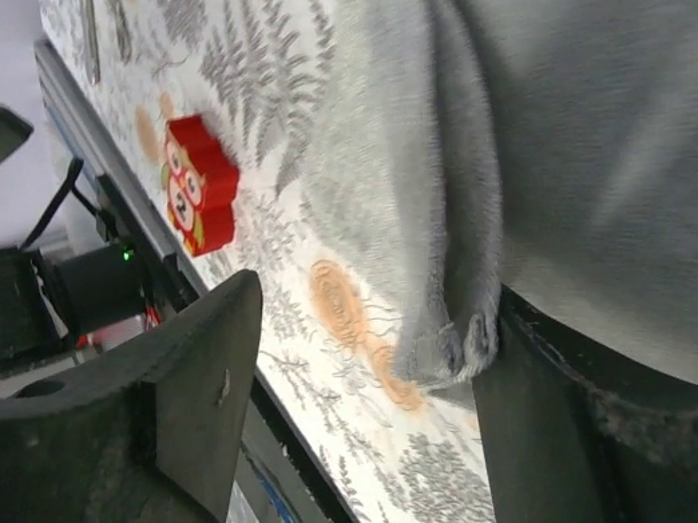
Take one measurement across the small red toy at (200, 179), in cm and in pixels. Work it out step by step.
Physical size ≈ 7.2 cm
Endpoints: (189, 116), (214, 249)
Apparent size = √((214 - 189)² + (249 - 116)²) = 135 px
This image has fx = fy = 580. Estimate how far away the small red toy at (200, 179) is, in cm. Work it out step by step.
Distance from the camera = focal length · physical size / apparent size = 580 · 7.2 / 135 = 30.9 cm
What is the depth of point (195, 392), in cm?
9.2
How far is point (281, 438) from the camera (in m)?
0.352
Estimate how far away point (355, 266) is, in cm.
22.7
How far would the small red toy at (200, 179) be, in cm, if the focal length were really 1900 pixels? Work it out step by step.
Distance from the camera = focal length · physical size / apparent size = 1900 · 7.2 / 135 = 101.3 cm
